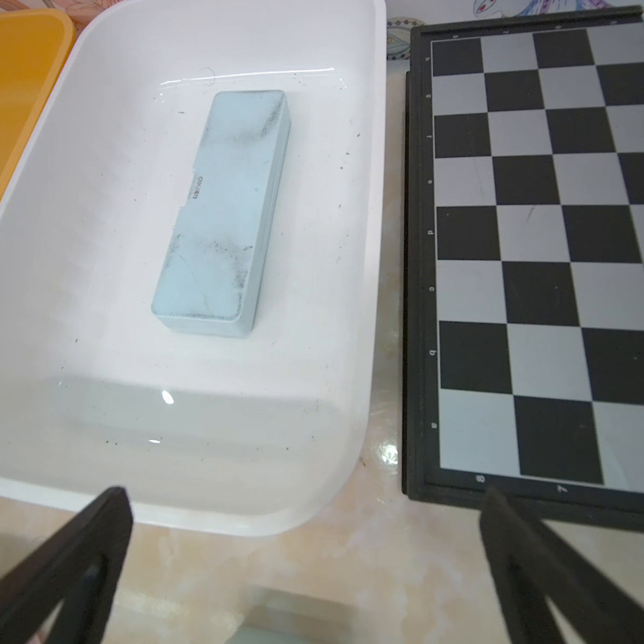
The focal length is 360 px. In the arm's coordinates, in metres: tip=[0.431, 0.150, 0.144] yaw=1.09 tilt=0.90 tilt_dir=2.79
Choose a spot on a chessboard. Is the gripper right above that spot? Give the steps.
Chessboard: pixel (584, 394)
Where the gripper would land: (331, 504)
Gap right in the image: about 0.124 m
Gap up in the image: about 0.047 m
Image right, in the arm's axes = (cos(yaw), sin(yaw)) = (cos(1.09), sin(1.09)) = (0.462, 0.887)
Image up, in the arm's axes = (-sin(yaw), cos(yaw)) = (-0.887, 0.462)
Move = gap right * image right + gap up * image up = 0.124 * (0.462, 0.887) + 0.047 * (-0.887, 0.462) = (0.016, 0.132) m
New position = tip + move = (0.431, 0.150) + (0.016, 0.132) = (0.447, 0.282) m
Distance to move = sqrt(0.016^2 + 0.132^2) = 0.133 m
Lined up (within 0.02 m)? 0.133 >= 0.02, so no
